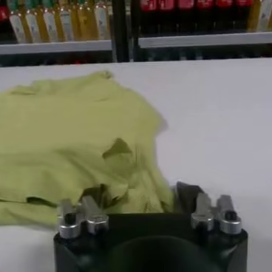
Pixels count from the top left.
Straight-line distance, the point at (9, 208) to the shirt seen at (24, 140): 12.3 cm.
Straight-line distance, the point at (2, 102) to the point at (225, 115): 36.2 cm.
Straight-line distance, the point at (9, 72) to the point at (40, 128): 27.9 cm.
